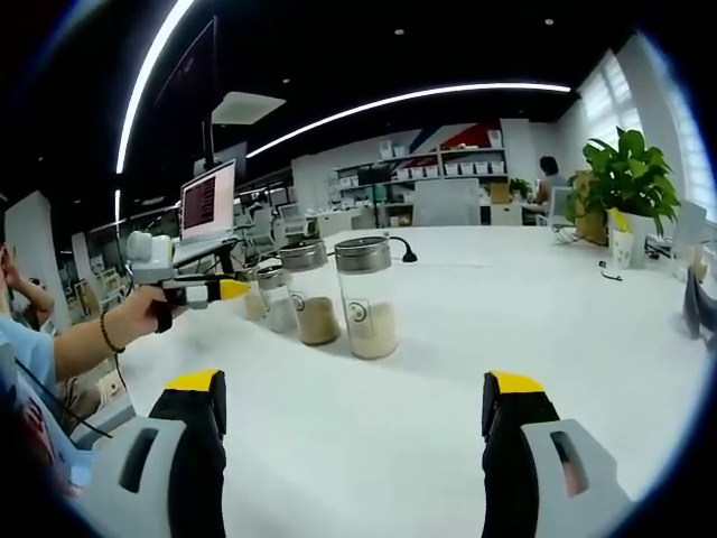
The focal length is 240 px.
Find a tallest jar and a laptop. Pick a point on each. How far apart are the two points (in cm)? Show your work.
Tallest jar: pixel (362, 258), depth ≈ 21.2 cm
Laptop: pixel (207, 195), depth ≈ 65.7 cm
Difference across the image ≈ 55.7 cm
Depth difference = 65.7 - 21.2 = 44.5 cm
Total distance = sqrt(difference across the image^2 + depth difference^2) = sqrt(55.7^2 + 44.5^2) = 71.3 cm
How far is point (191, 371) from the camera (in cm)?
23.0
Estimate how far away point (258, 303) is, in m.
0.35
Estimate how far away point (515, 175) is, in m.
3.67
